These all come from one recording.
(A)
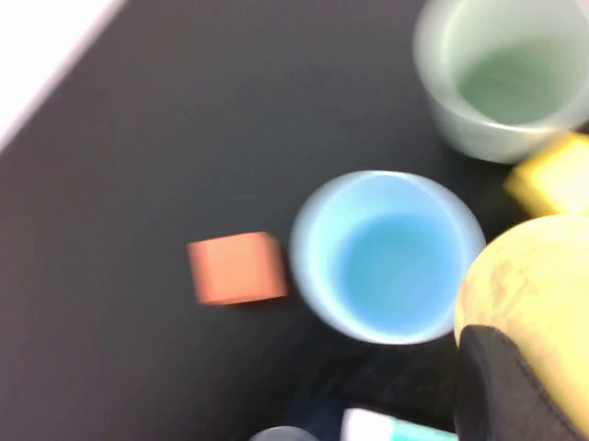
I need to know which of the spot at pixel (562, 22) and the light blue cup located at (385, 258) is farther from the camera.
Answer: light blue cup located at (385, 258)
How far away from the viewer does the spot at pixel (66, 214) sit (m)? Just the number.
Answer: 0.395
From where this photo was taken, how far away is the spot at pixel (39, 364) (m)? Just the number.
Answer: 0.377
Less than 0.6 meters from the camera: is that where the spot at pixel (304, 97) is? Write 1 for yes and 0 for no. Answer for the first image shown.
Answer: 1
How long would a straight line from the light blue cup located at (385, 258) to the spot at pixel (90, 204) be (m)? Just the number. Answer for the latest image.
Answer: 0.208
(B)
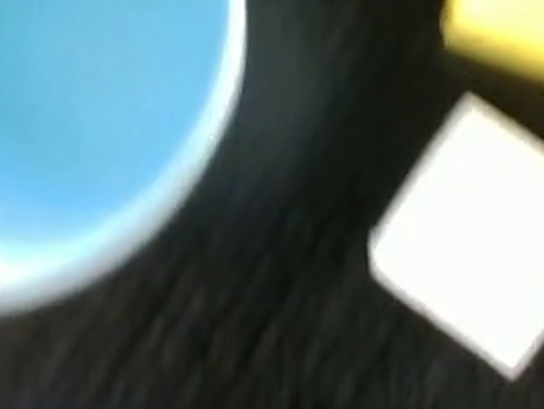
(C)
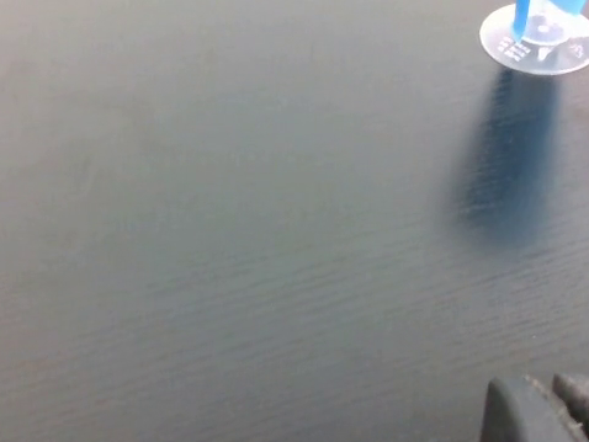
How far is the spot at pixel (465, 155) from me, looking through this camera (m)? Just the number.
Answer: 0.309
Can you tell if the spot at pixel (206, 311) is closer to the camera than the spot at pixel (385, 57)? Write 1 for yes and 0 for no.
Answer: 1
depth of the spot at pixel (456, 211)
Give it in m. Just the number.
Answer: 0.288
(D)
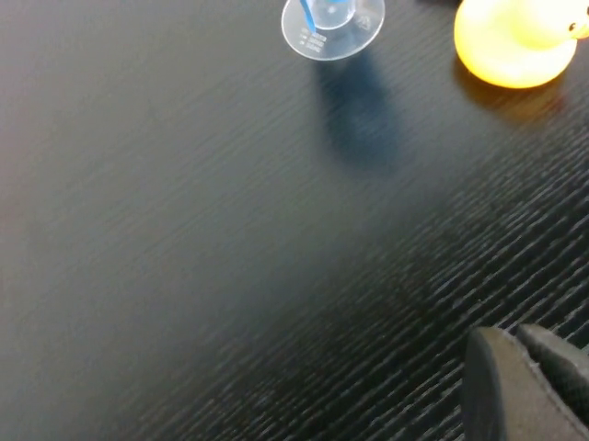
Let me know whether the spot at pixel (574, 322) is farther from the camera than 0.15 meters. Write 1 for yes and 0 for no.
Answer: 1
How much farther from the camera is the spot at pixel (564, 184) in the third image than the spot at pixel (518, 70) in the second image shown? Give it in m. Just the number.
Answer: 0.043
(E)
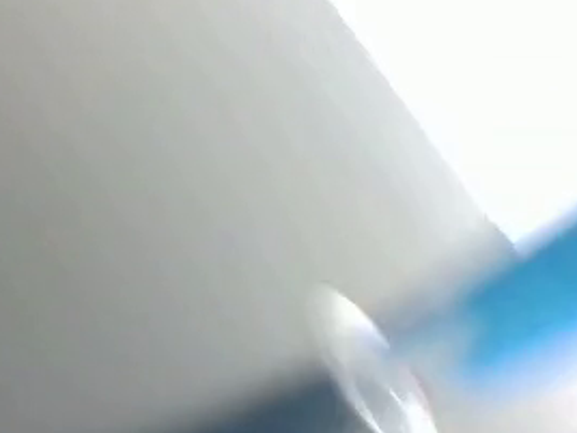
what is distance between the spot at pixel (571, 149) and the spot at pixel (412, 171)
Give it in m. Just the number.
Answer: 0.139
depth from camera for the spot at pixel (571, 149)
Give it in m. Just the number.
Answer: 0.675
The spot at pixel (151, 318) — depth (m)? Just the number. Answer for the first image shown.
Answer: 0.366
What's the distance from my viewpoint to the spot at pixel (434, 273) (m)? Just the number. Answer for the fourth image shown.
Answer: 0.233
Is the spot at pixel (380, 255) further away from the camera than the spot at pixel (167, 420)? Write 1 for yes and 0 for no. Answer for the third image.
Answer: 1
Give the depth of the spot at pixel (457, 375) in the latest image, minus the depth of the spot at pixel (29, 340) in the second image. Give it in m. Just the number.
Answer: 0.068
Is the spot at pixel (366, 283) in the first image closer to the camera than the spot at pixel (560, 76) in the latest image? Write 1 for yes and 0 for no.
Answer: 1
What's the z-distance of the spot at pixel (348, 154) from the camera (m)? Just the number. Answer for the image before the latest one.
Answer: 0.263
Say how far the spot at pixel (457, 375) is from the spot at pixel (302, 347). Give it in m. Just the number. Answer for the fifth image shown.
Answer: 0.040
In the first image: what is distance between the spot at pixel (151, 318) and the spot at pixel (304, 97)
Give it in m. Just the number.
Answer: 0.178
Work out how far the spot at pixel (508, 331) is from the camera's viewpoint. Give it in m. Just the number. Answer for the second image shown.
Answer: 0.251
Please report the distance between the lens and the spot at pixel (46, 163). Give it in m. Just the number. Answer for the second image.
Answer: 0.258
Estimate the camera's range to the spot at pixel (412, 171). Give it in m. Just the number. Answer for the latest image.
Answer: 0.571
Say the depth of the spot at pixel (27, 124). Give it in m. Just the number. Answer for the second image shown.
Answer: 0.259
